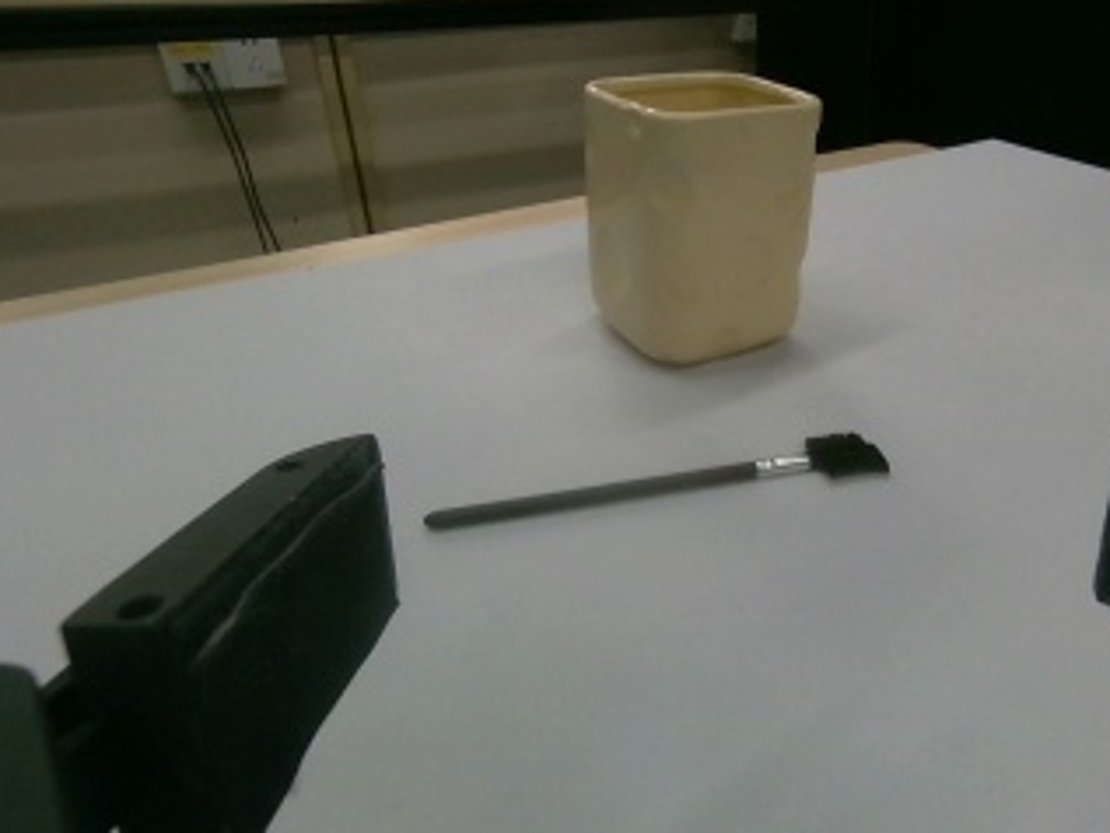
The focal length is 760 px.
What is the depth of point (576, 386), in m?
0.325
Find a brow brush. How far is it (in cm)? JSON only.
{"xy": [835, 456], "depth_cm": 28.1}
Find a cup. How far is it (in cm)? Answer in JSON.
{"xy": [698, 134], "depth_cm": 27.8}
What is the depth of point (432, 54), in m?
1.413
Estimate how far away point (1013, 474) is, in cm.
27.9
